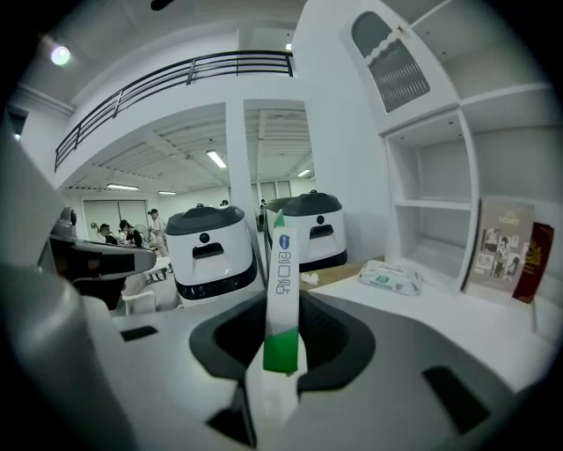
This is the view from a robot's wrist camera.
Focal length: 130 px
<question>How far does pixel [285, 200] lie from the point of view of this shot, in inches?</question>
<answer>34.0 inches</answer>
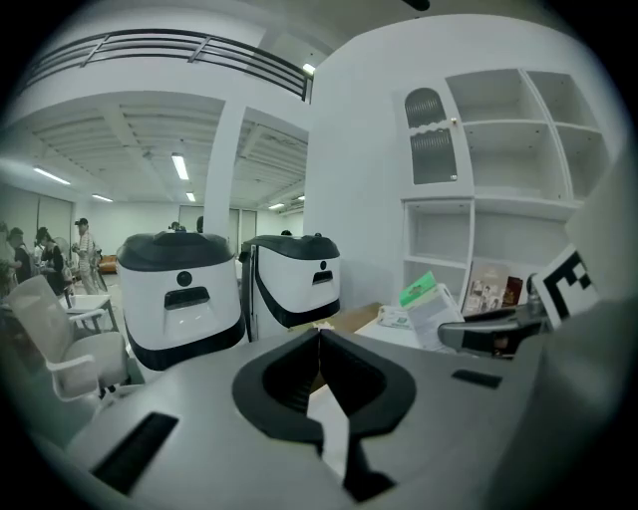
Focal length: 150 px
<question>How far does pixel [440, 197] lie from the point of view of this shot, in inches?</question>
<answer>19.3 inches</answer>
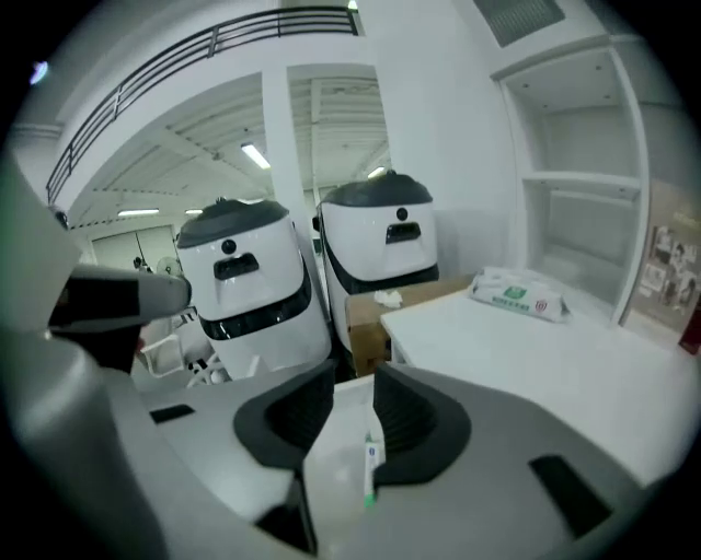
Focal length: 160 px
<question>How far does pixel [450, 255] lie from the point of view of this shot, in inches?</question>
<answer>35.4 inches</answer>
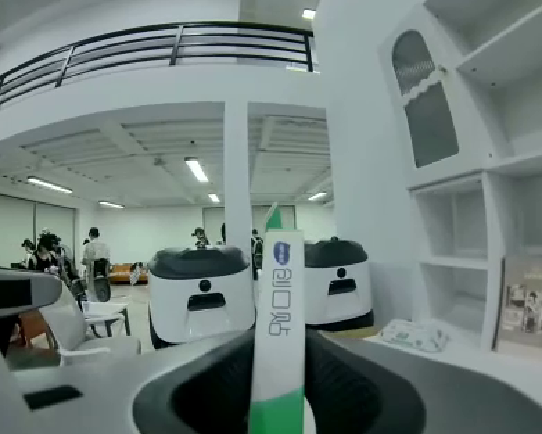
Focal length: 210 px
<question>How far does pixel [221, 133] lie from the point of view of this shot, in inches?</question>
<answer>124.1 inches</answer>
